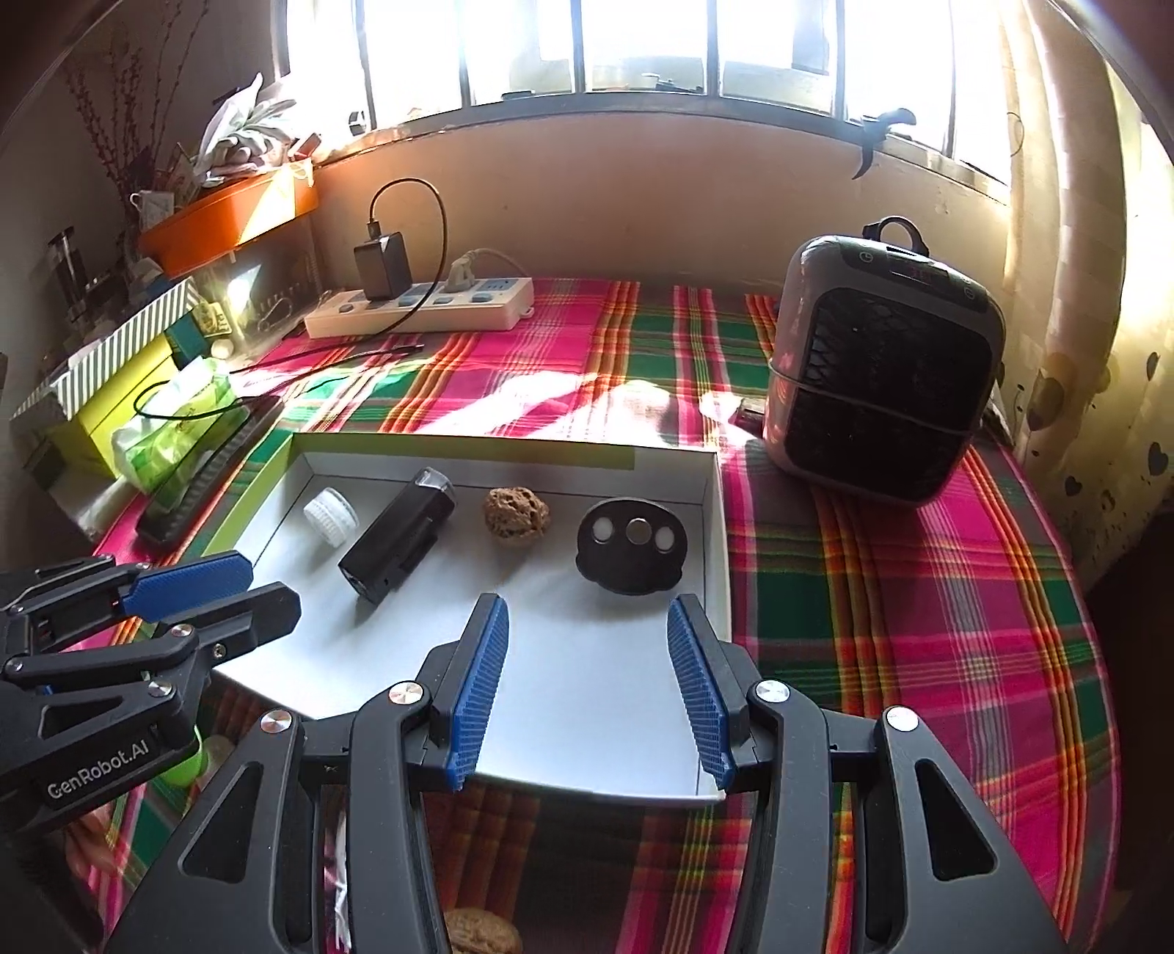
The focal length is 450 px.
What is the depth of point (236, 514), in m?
0.19
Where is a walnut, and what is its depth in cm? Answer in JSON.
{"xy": [515, 514], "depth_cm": 19.0}
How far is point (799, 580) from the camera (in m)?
0.19
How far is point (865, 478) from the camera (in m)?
0.20
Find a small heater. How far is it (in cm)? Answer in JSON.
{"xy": [886, 359], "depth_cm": 16.1}
